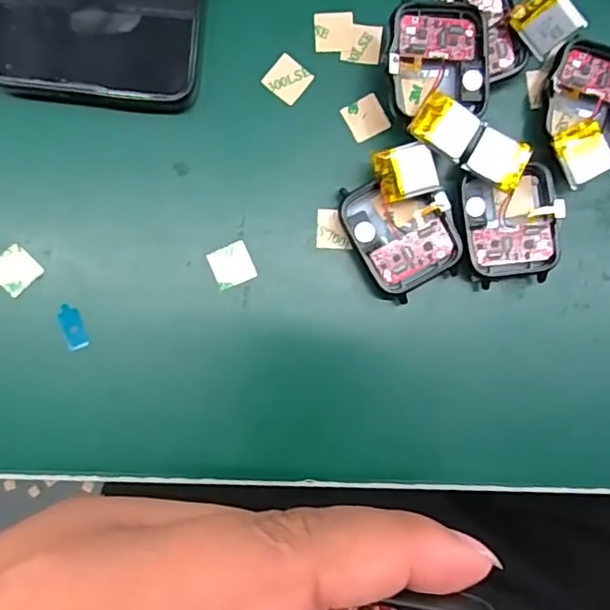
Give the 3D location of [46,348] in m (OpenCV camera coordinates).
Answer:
(-0.098, 0.016, 0.228)

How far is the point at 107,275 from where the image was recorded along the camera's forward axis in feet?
0.75

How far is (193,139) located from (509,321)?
0.14 m

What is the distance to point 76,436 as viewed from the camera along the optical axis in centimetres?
22.8

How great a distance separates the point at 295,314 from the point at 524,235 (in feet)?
0.31

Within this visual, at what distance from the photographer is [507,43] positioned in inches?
9.10

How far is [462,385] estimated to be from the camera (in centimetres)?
23.8

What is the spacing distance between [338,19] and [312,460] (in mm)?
174

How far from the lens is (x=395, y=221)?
9.28 inches

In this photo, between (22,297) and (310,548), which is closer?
(310,548)

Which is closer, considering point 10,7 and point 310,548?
point 310,548

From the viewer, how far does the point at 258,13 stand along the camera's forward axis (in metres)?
0.24

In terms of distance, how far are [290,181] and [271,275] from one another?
38 mm

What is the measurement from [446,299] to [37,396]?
0.16m

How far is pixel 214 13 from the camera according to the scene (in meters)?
0.24

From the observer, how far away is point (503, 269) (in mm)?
232

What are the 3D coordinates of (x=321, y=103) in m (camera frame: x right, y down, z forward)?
(0.006, -0.080, 0.237)

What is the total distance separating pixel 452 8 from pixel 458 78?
0.03 metres

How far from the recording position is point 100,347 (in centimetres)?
23.0

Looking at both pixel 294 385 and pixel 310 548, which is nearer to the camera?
pixel 310 548

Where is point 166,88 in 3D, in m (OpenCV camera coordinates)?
(-0.051, -0.080, 0.223)
